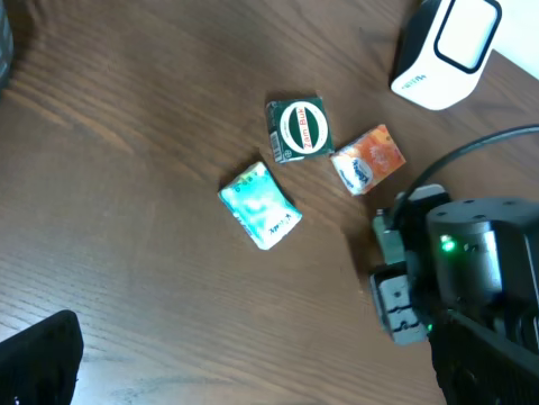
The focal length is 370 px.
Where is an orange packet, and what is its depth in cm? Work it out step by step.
Position in the image: (368, 159)
Edge pixels: (341, 178), (395, 144)
Apparent size = sqrt((395 - 341)^2 + (178 - 144)^2) = 64 px
Real size: about 7.7 cm
Distance = focal length * real size / apparent size = 370 * 7.7 / 64 = 44.5 cm
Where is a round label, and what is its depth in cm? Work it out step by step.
Position in the image: (303, 123)
Edge pixels: (304, 101), (304, 153)
Apparent size = 153 - 101 = 52 px
Real size: about 5.6 cm
Distance = focal length * real size / apparent size = 370 * 5.6 / 52 = 39.8 cm
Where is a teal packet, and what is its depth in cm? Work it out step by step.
Position in the image: (266, 214)
Edge pixels: (238, 176), (283, 236)
Apparent size = sqrt((283 - 238)^2 + (236 - 176)^2) = 75 px
Real size: about 7.6 cm
Distance = focal length * real size / apparent size = 370 * 7.6 / 75 = 37.5 cm
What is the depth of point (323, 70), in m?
0.44
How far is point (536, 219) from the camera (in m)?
0.20
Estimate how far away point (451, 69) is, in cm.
42.0
